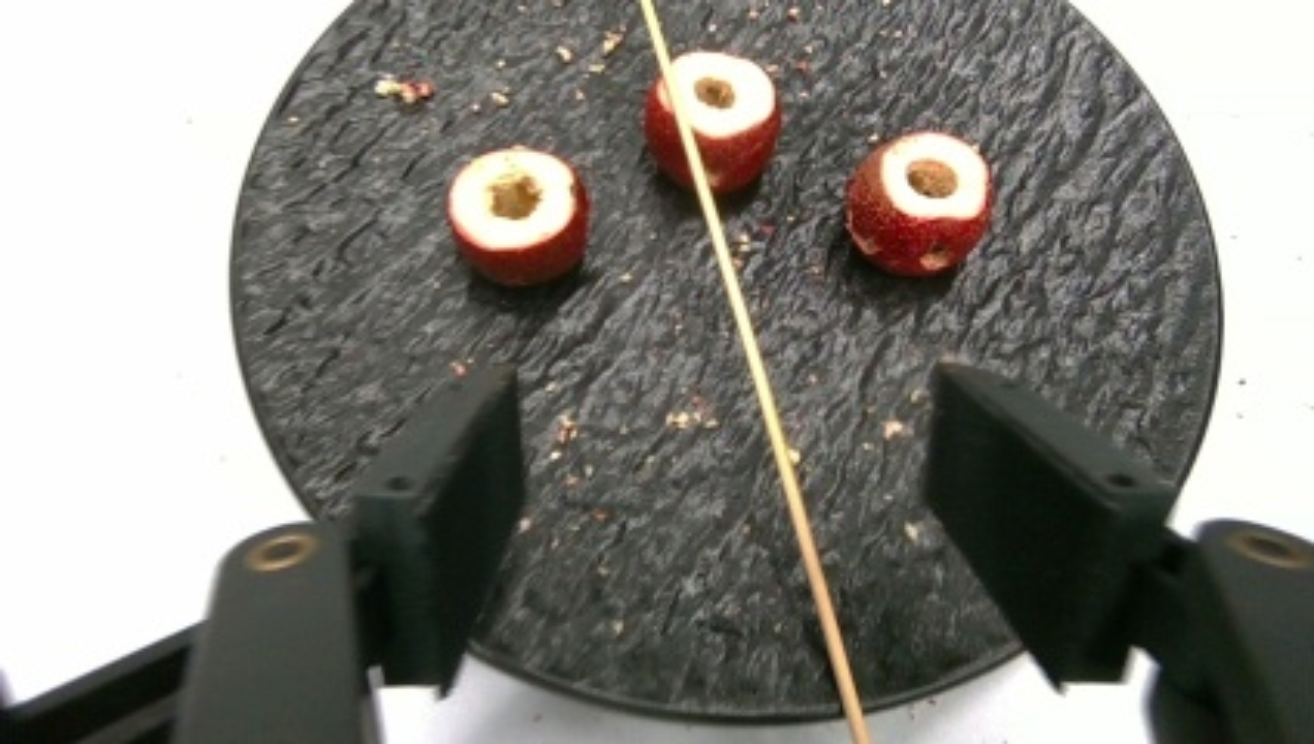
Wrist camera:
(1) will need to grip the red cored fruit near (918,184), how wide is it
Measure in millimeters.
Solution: 28 millimeters
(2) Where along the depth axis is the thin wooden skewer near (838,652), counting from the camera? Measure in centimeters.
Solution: 10.8 centimeters
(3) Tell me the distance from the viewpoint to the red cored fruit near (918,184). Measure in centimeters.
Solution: 14.7 centimeters
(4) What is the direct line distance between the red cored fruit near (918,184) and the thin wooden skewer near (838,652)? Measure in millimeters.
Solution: 99 millimeters
